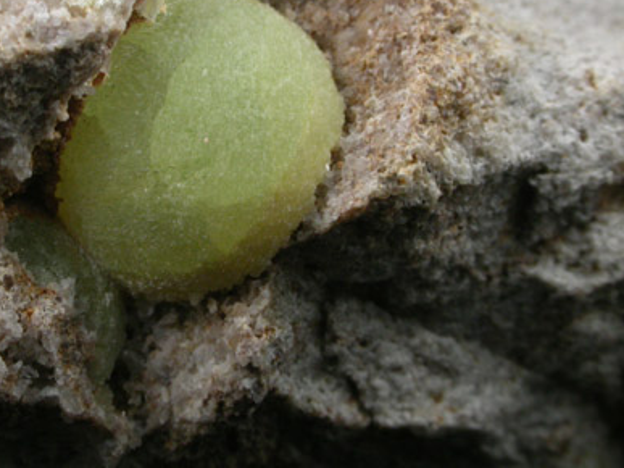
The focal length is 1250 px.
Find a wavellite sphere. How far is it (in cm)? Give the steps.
Location: (199, 147)
Opposite edges: (121, 279), (276, 12)
Size in the image = √((276 − 121)² + (279 − 12)²) = 309 px
True size ≈ 1.0 cm
Distance from the camera = focal length × true size ÷ size in the image = 1250 × 1.0 ÷ 309 = 4.0 cm
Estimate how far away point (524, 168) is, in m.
0.044
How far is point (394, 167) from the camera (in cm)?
4.0
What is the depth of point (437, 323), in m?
0.048
